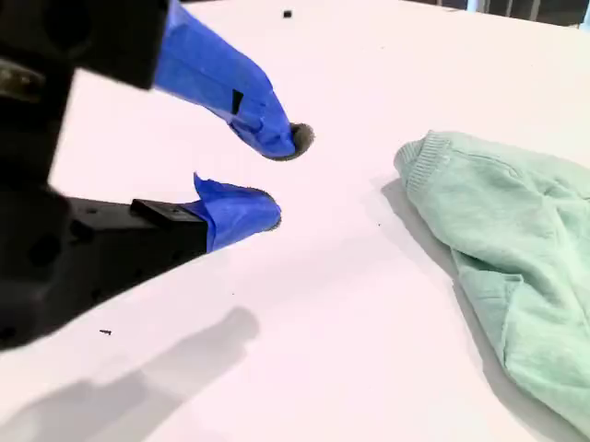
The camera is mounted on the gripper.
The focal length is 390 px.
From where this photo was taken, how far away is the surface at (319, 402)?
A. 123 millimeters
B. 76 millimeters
A
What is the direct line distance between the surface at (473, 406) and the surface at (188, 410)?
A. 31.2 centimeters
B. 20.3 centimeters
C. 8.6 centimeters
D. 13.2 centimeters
C
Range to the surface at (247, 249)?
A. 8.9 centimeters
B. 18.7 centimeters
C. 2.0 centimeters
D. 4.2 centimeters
B
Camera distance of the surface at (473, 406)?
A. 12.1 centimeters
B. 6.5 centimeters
A
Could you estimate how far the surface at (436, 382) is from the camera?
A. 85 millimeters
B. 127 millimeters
B
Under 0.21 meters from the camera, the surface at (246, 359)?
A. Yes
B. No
A
